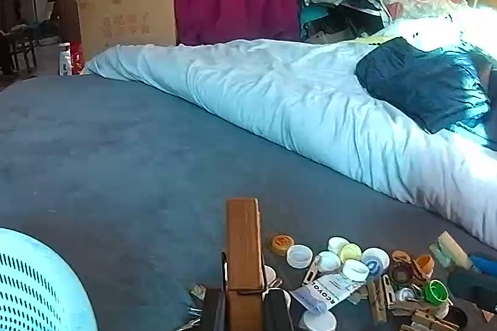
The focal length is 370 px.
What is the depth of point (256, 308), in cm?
11.4
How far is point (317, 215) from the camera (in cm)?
55.2
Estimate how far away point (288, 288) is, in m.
0.423
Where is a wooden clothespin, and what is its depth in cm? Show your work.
Location: (244, 265)
Edges: (226, 282), (264, 282)
Span in pixels = 264 - 226 = 38 px
Real span ≈ 1.2 cm
Distance from the camera = focal length × real span / span in pixels = 370 × 1.2 / 38 = 11.7 cm
